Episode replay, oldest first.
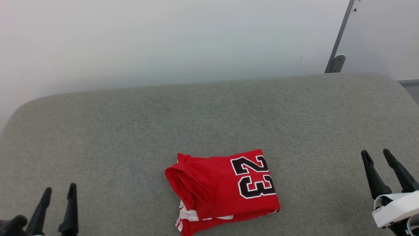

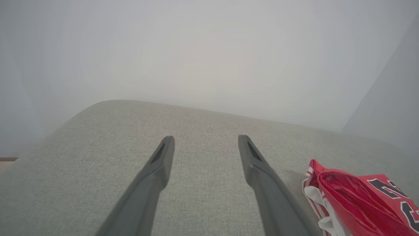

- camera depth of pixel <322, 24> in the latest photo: 52.1 cm.
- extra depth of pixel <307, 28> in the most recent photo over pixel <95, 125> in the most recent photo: 19.0 cm.
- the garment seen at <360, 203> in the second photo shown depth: 18.1 cm.
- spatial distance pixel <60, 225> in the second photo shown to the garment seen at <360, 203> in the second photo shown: 35.0 cm.
